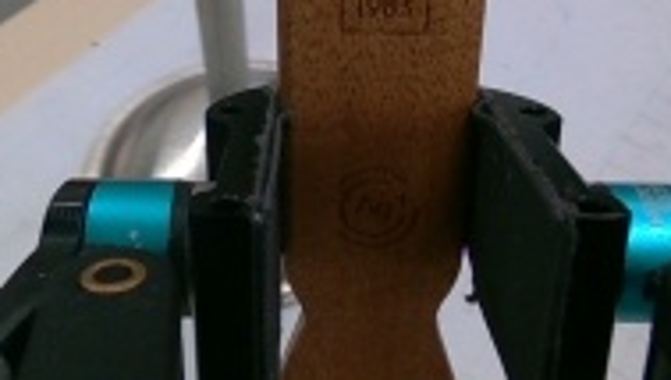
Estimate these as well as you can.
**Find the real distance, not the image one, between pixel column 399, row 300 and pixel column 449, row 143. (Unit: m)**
around 0.021 m

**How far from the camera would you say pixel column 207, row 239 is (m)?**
around 0.074 m

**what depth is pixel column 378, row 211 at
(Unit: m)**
around 0.094 m

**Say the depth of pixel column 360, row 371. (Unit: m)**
around 0.099 m

